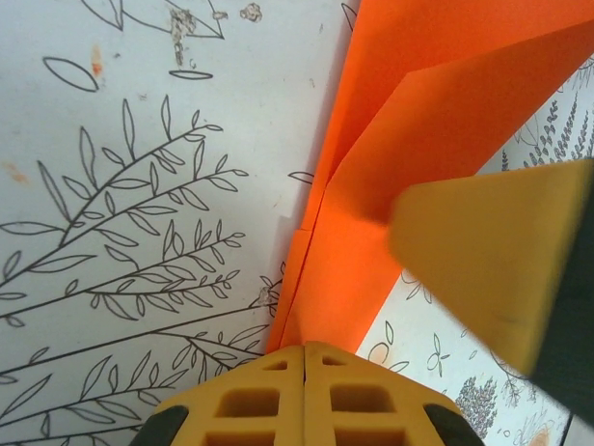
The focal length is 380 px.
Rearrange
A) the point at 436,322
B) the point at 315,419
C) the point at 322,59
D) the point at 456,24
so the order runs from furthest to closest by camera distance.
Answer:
the point at 436,322
the point at 456,24
the point at 322,59
the point at 315,419

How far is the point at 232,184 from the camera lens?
7.7cm

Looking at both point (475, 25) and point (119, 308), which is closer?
point (119, 308)

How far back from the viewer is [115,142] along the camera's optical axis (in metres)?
0.063

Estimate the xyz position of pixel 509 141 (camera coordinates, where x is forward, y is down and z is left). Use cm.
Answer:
(14.2, -3.1, -8.0)

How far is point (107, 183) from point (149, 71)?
0.020 metres

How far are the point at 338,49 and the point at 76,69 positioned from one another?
0.055 meters

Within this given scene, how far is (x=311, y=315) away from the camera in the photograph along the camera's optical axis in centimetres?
9.4

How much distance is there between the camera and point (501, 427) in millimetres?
187

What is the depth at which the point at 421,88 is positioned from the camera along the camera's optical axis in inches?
3.85

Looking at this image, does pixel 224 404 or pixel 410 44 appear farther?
pixel 410 44

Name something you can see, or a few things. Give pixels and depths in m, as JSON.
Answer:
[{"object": "creased paper", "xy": [426, 116], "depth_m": 0.101}]

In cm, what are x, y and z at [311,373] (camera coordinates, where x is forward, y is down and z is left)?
(7.5, 3.0, -0.3)

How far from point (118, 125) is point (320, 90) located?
44 mm

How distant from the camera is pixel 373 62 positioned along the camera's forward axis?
9.1cm

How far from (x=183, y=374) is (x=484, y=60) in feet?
0.353

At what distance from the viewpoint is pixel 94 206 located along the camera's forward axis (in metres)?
0.062

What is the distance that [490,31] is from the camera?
4.55 inches
